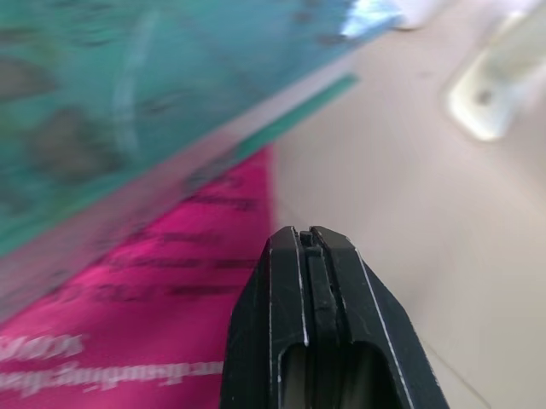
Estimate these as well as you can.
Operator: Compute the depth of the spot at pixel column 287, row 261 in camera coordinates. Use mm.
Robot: around 71 mm
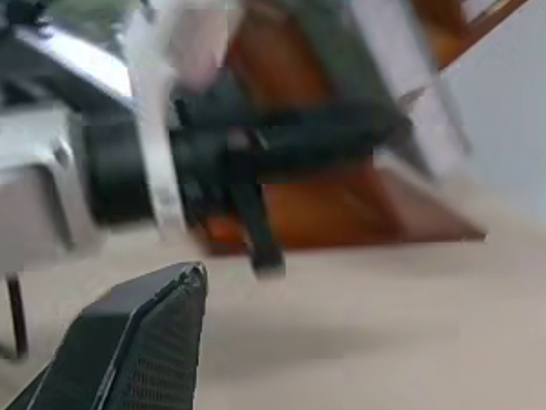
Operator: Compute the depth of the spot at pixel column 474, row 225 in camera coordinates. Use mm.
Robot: around 684 mm
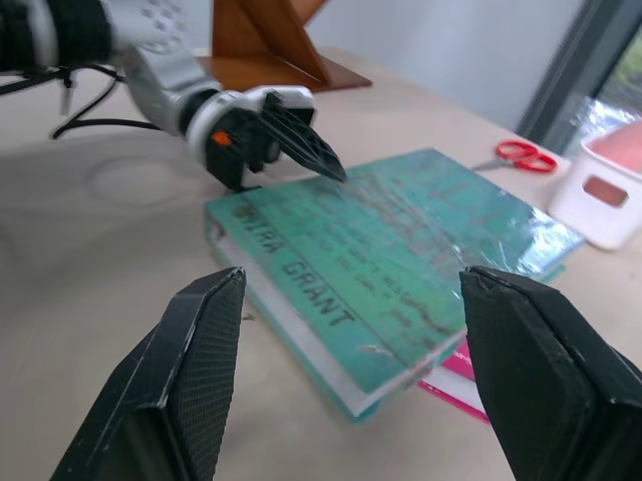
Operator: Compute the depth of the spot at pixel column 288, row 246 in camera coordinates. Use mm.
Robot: around 249 mm
